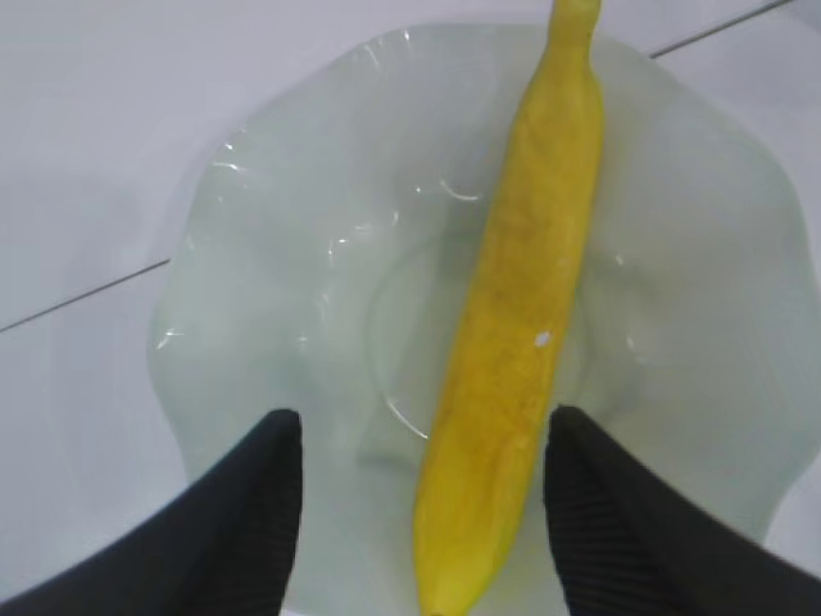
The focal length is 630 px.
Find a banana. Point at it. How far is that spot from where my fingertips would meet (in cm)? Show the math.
Where the fingertips would meet: at (422, 453), depth ≈ 12.0 cm
Banana: at (521, 321), depth ≈ 20.7 cm
Forward = object depth − fingertip depth = 20.7 − 12.0 = 8.7 cm
Right of the fingertips ≈ 3.4 cm
Down from the fingertips ≈ -2.0 cm
Total distance = √(forward² + right² + down²) = √(8.7² + 3.4² + (-2.0)²) = 9.6 cm
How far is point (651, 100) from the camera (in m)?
0.25
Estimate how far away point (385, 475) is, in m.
0.23
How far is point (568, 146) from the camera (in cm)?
22.0
